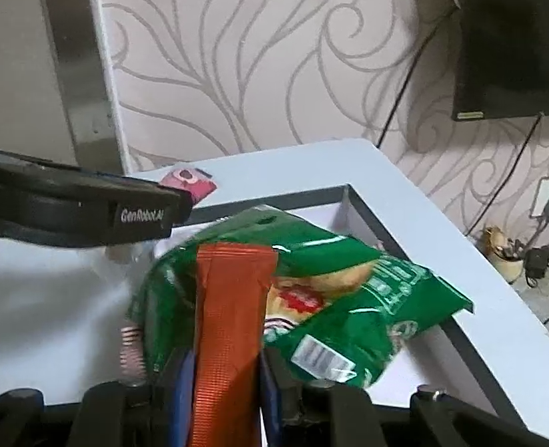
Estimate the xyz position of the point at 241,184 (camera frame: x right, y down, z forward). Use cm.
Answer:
(-3.3, -4.0, 50.6)

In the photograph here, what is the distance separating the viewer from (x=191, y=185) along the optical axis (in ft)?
0.902

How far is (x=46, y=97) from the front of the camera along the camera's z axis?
0.527 m

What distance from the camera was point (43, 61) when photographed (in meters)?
0.504

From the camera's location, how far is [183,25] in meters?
0.576

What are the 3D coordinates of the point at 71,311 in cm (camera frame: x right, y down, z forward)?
(-15.4, 6.6, 35.5)

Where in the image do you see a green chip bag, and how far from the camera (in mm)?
(295,299), 249 mm

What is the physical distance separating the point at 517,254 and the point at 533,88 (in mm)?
371

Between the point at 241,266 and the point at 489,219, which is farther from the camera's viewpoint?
the point at 489,219

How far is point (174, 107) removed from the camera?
633 millimetres

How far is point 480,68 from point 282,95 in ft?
0.906

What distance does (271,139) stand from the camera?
69.3 cm

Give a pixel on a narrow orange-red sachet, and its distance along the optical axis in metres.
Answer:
(229,333), 0.142 metres

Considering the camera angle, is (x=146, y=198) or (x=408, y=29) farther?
(x=408, y=29)

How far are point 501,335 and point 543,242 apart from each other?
0.762 metres

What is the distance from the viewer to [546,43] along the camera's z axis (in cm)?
61.1

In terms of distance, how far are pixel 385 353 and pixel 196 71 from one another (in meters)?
0.469

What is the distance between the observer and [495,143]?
0.784 m

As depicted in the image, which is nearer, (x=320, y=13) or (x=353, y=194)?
(x=353, y=194)
